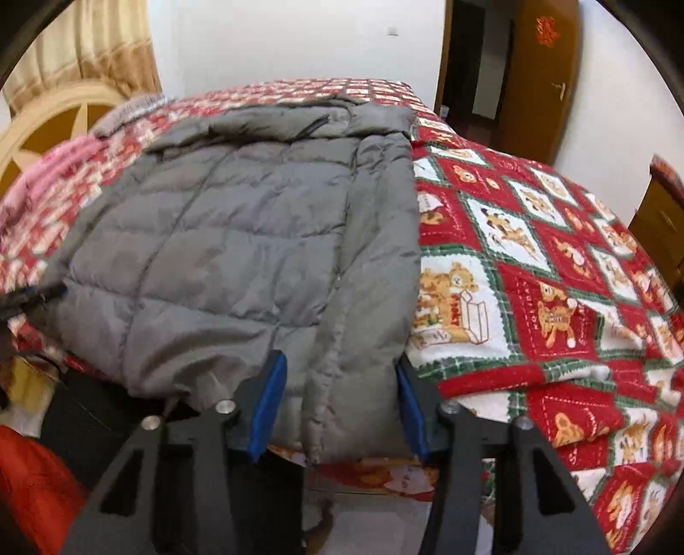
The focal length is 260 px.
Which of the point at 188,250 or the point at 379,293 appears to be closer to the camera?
the point at 379,293

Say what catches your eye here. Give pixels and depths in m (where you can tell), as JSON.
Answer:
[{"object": "headboard", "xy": [51, 124]}, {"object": "grey puffer jacket", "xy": [240, 239], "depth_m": 0.182}]

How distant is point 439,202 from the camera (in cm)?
19.9

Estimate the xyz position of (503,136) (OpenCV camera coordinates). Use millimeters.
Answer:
(1716, -1565, 1895)

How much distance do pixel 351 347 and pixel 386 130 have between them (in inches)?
11.20

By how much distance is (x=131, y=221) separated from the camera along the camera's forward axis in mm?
210

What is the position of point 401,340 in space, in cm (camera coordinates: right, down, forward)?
(3.0, 2.2, 11.3)

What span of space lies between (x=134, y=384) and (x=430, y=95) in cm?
258.5

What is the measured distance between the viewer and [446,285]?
0.469 ft

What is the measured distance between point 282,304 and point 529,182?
0.363 meters

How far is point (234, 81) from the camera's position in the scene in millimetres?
1705

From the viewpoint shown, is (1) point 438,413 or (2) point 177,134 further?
(2) point 177,134

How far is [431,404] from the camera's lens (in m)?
0.079

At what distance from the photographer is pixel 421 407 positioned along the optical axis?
0.254 ft

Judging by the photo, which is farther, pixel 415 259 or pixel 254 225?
pixel 254 225

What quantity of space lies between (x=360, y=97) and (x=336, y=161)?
580mm

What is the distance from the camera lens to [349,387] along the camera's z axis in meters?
0.108

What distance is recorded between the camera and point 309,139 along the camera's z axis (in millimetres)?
286
